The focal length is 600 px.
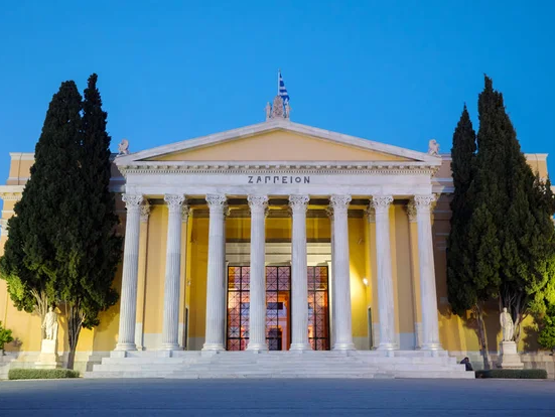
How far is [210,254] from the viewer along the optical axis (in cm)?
3078

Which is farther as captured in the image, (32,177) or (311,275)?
(311,275)

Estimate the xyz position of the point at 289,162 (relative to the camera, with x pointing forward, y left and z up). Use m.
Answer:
(31.10, -0.62, 2.36)

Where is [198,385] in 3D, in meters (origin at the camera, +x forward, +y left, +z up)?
(19.78, 2.58, -5.80)

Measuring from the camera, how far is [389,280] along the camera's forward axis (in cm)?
3052

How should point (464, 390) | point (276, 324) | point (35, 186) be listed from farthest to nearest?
point (276, 324)
point (35, 186)
point (464, 390)

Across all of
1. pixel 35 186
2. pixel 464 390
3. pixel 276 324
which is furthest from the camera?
pixel 276 324

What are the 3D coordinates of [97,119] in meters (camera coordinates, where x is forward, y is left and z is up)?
(32.97, 9.86, 4.87)

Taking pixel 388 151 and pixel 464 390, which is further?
pixel 388 151

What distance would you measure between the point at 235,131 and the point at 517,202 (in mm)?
14801

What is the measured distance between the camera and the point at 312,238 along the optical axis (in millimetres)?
36944

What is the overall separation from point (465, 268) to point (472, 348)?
5.12 metres

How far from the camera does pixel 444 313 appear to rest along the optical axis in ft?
110

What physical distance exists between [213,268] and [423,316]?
1089cm

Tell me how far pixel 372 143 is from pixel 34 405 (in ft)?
76.2

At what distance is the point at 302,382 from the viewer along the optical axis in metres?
22.1

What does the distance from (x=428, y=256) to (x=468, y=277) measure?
235 centimetres

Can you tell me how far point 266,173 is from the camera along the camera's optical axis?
3145 cm

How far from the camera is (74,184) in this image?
30584 mm

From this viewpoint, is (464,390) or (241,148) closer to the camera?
(464,390)

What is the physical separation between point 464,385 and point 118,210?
21501 millimetres

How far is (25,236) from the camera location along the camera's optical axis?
97.2 feet

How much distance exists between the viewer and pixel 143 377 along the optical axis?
26417 mm
